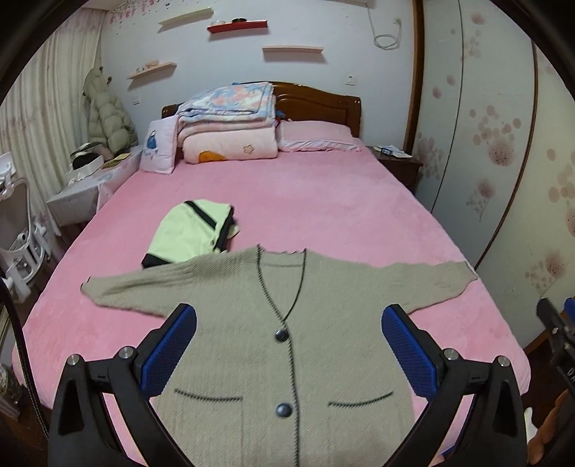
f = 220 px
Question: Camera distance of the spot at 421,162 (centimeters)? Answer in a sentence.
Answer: From the lens, the spot at 421,162 is about 160.2 centimetres away.

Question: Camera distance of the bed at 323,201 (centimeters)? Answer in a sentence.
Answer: From the lens, the bed at 323,201 is about 91.8 centimetres away.

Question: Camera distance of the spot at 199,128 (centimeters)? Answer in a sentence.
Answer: From the lens, the spot at 199,128 is about 117.1 centimetres away.

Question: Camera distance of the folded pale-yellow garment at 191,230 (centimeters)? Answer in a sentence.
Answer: From the lens, the folded pale-yellow garment at 191,230 is about 67.6 centimetres away.

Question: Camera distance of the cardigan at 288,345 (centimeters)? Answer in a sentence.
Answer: From the lens, the cardigan at 288,345 is about 42.0 centimetres away.

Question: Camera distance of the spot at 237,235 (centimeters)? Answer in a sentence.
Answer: From the lens, the spot at 237,235 is about 73.4 centimetres away.

